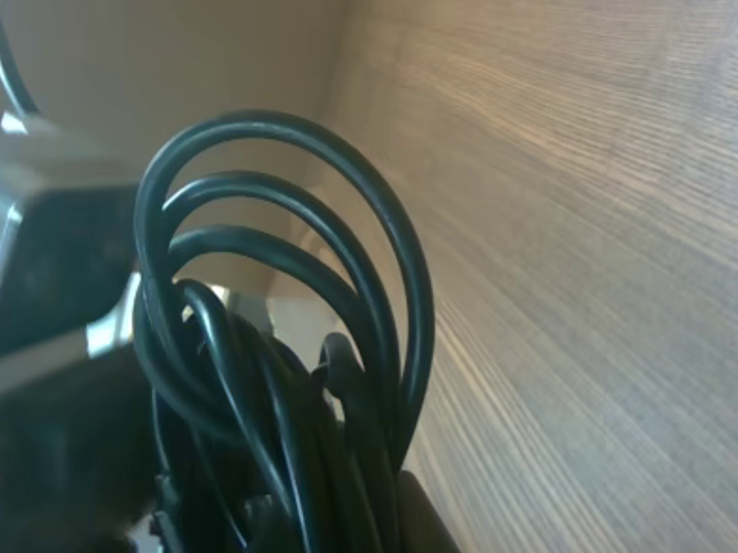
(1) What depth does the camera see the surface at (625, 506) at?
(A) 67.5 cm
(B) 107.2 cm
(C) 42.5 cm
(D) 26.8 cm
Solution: D
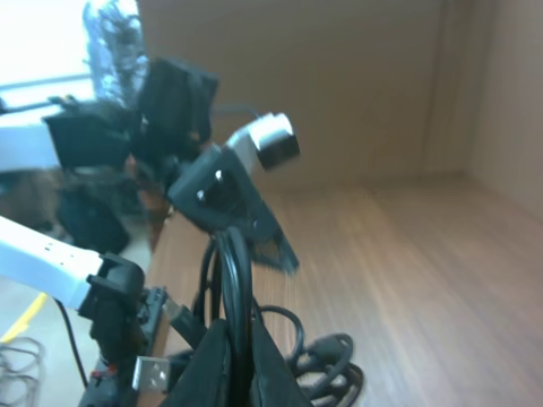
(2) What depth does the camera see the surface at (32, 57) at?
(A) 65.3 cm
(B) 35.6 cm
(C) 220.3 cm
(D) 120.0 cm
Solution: C
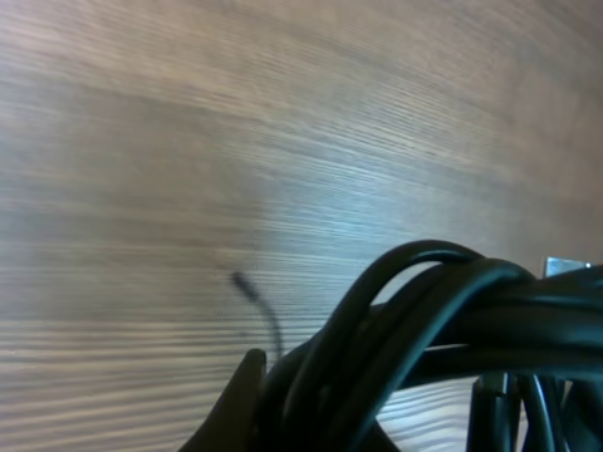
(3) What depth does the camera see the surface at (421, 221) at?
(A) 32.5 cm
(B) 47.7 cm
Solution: A
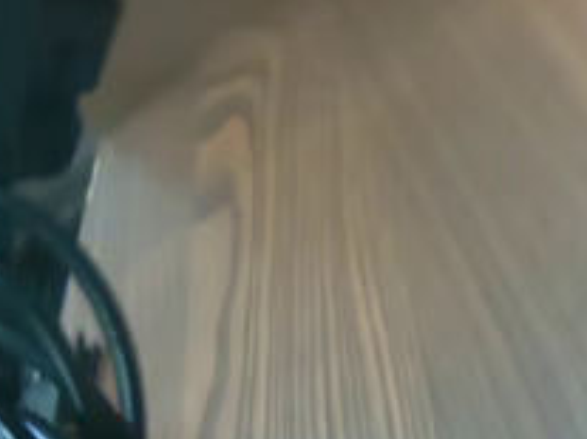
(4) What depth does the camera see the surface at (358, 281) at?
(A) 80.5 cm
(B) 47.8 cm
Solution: B
